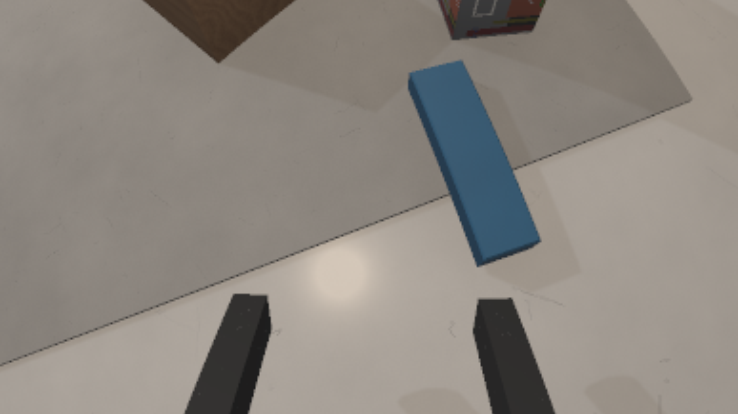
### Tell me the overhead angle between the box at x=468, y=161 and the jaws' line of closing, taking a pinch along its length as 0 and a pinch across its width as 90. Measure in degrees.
approx. 71 deg

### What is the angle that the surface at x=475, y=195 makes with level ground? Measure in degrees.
approx. 0 deg

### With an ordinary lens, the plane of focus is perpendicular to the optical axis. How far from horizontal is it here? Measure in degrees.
approx. 18 deg

